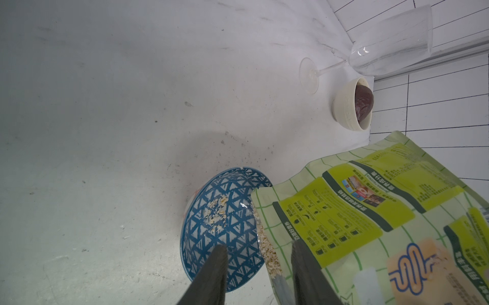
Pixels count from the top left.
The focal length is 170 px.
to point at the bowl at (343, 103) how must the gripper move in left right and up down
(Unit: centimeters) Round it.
20 cm right; 1 cm up
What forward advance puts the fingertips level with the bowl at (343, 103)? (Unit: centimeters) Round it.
~31 cm
